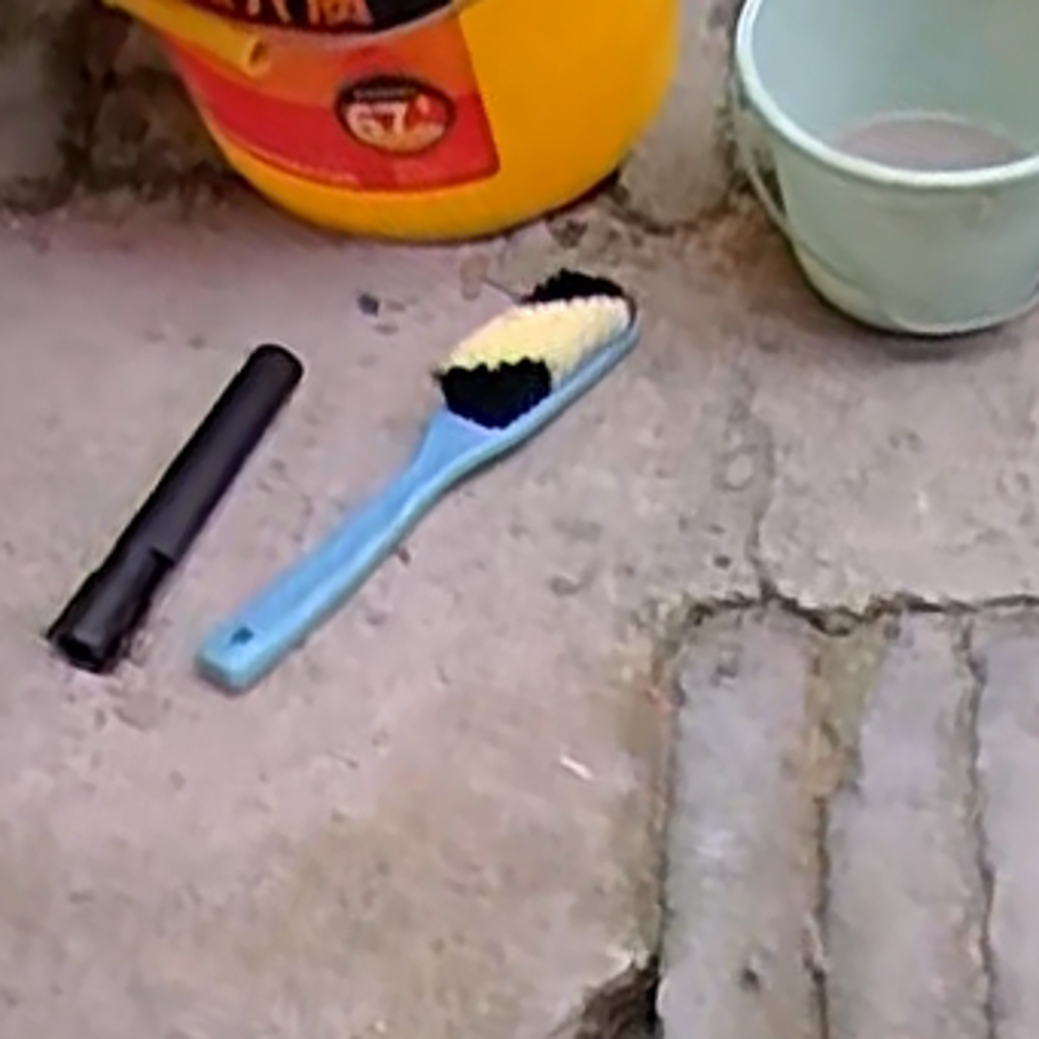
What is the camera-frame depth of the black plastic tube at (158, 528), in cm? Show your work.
Opposite edges: (297, 357), (70, 663)
Physical size across the line of sight ≈ 14.6 cm
Size in pixels = sqrt((297 - 70)^2 + (663 - 357)^2) = 381 px
Focal length ≈ 1710 px
Depth = focal length * physical size / size in pixels = 1710 * 14.6 / 381 = 65.5 cm
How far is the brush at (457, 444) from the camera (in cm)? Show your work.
Opposite edges: (197, 662), (619, 284)
Physical size across the line of sight ≈ 21.7 cm
Size in pixels = sqrt((619 - 197)^2 + (662 - 284)^2) = 567 px
Depth = focal length * physical size / size in pixels = 1710 * 21.7 / 567 = 65.4 cm
